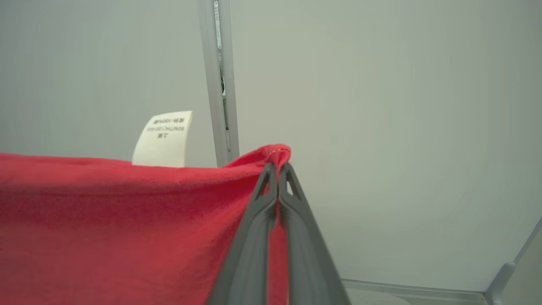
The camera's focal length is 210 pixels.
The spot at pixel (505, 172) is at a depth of 587 mm.
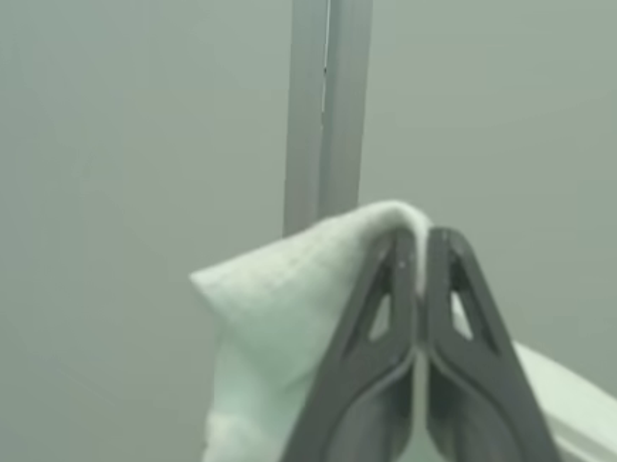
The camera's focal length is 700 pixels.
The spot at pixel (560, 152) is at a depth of 725 mm.
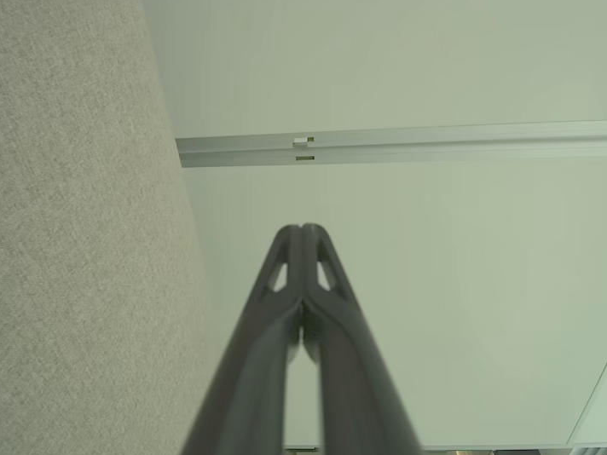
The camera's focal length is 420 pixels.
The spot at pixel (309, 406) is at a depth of 1141 mm.
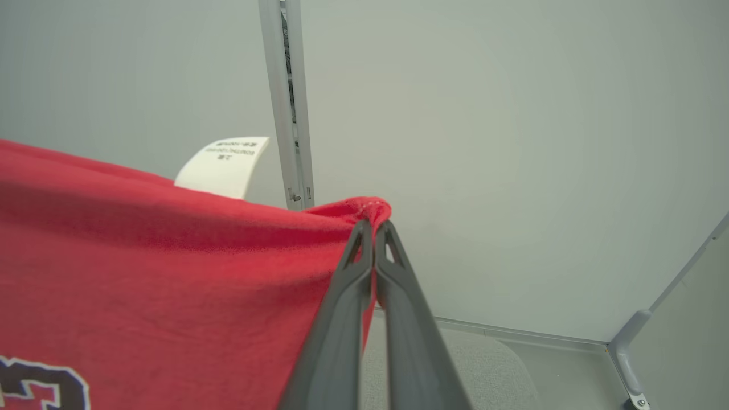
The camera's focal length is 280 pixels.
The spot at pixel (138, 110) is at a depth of 687 mm.
